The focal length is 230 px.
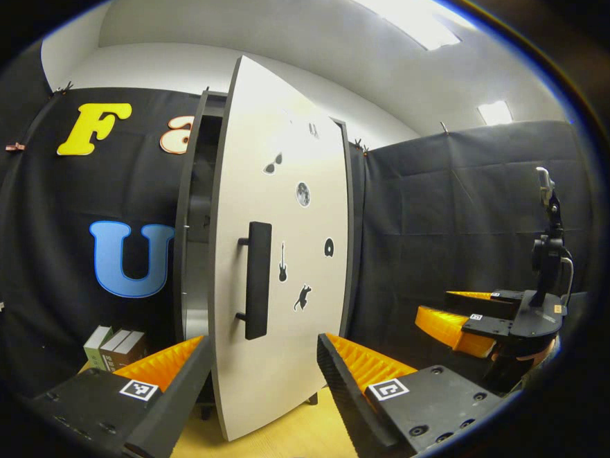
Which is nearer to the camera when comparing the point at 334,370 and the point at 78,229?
the point at 334,370

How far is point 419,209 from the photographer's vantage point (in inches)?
47.23

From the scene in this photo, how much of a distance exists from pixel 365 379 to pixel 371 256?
1.306 meters

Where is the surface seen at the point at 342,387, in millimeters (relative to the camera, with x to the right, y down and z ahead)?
(24, 88, 83)

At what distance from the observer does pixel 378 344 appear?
1125 millimetres

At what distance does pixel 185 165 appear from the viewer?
1.199ft

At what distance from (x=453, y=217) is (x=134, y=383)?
1.370 m

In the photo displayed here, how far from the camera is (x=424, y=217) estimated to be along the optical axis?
3.835 ft

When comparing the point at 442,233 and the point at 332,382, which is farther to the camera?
the point at 442,233

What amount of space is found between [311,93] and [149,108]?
1.218 m

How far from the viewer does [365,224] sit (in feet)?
4.618

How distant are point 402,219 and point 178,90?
148.8cm

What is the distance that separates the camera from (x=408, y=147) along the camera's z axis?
1307 millimetres

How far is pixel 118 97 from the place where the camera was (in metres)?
0.570

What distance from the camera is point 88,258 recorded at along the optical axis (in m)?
0.504

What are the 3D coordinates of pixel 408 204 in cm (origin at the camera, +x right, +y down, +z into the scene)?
(64.2, -17.1, 124.7)

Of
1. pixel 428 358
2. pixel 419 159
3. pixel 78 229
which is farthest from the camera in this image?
pixel 419 159
